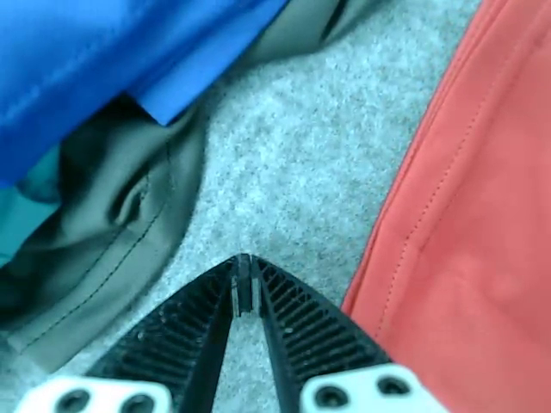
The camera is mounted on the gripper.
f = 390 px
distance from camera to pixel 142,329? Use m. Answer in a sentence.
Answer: Relative to the camera, pixel 142,329 sits at a depth of 0.091 m.
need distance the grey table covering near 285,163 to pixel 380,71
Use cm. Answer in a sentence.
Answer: The segment joining the grey table covering near 285,163 and pixel 380,71 has a length of 4.6 cm.
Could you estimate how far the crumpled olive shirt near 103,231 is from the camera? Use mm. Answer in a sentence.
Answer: The crumpled olive shirt near 103,231 appears at a camera distance of 126 mm.
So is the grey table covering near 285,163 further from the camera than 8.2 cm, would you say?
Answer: Yes
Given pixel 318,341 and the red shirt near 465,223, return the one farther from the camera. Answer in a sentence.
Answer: In this photo, of pixel 318,341 and the red shirt near 465,223, the more distant one is the red shirt near 465,223.
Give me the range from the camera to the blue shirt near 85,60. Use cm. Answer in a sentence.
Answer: Measured from the camera, the blue shirt near 85,60 is 9.2 cm away.
